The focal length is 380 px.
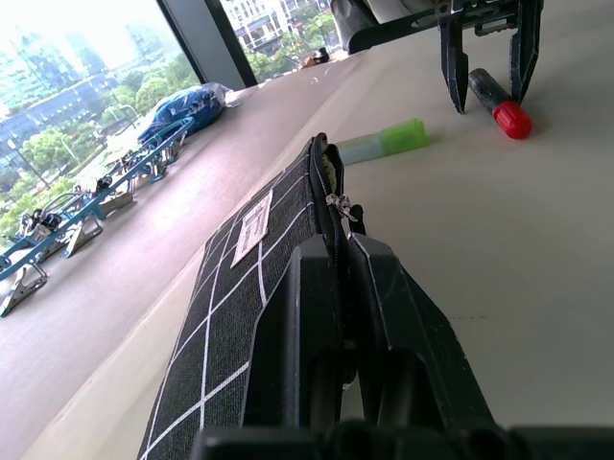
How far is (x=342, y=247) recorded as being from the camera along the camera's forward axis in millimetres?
113

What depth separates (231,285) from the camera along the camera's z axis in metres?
0.161

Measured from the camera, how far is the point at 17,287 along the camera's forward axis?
39.4cm

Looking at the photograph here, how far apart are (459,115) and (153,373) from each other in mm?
296

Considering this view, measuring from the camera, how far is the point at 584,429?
0.052 meters

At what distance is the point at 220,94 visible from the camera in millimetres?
680

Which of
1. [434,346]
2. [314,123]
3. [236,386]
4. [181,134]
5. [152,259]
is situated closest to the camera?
[434,346]

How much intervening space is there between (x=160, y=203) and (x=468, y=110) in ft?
1.141

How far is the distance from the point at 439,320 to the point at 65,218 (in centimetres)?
49.0

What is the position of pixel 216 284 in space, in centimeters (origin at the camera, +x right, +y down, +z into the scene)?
(-4.2, 2.4, 17.5)

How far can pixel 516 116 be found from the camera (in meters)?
0.248

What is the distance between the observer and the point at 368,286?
0.074 metres

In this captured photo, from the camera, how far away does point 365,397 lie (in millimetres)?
73

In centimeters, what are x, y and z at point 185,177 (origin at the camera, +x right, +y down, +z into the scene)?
(-15.9, -7.0, 49.2)

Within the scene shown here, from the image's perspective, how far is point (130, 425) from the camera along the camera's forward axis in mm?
197

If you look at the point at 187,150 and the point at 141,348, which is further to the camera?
the point at 187,150

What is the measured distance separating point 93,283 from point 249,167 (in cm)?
19.7

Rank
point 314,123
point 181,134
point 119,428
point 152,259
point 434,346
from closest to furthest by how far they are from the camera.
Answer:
point 434,346 → point 119,428 → point 152,259 → point 314,123 → point 181,134

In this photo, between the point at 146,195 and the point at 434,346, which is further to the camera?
the point at 146,195

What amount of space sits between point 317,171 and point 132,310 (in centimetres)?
20.9

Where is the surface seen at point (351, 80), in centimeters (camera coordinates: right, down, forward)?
(6.1, -21.0, 52.4)

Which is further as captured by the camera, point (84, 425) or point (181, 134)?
point (181, 134)

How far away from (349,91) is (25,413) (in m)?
0.454
